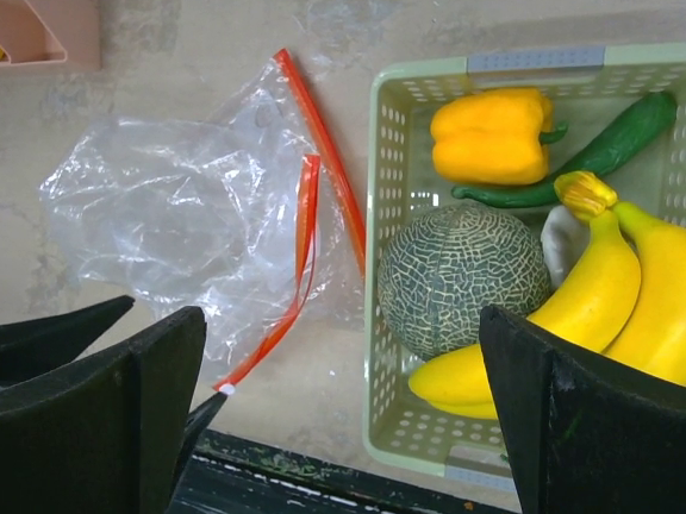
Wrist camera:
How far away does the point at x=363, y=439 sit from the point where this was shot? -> Roughly 36.2 cm.
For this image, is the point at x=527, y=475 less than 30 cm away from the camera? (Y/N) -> Y
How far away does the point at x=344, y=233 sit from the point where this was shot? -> The point at x=344, y=233 sits about 43.6 cm away.
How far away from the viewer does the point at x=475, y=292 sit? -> I'd say 28.1 cm.
